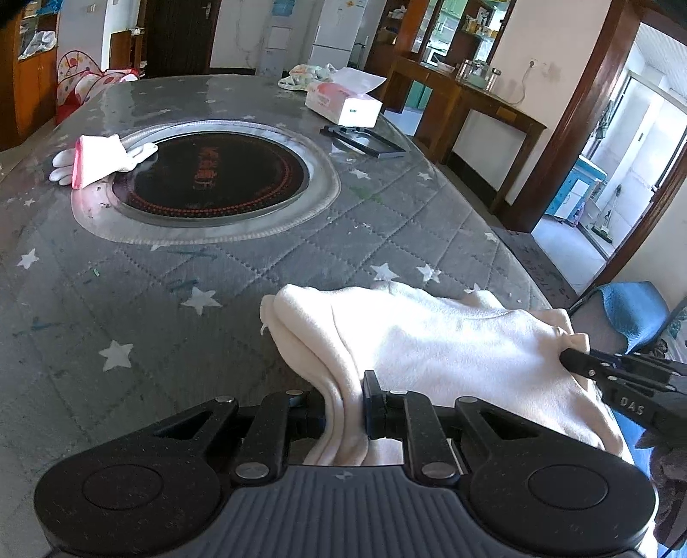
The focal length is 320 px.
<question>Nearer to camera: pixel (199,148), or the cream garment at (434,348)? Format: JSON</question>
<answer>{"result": "cream garment at (434,348)"}</answer>
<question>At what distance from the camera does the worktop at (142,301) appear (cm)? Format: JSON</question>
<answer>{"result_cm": 18.1}</answer>
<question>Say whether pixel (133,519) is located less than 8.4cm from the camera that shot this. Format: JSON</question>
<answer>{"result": true}</answer>
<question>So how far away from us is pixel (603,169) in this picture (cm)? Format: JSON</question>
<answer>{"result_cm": 245.6}</answer>
